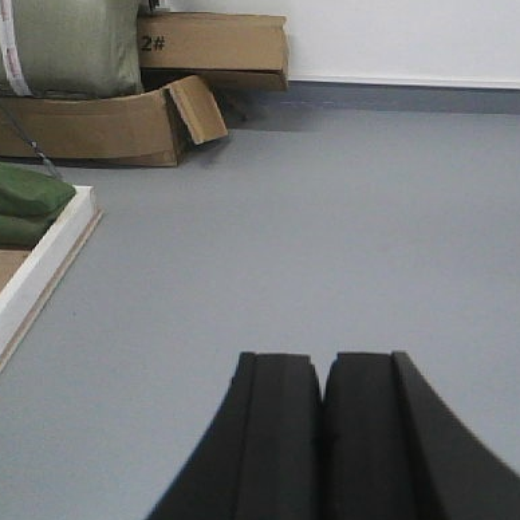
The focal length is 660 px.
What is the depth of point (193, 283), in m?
1.639
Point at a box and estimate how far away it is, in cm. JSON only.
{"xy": [237, 51], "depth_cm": 222.8}
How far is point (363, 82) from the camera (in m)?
2.565
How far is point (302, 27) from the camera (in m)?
2.478
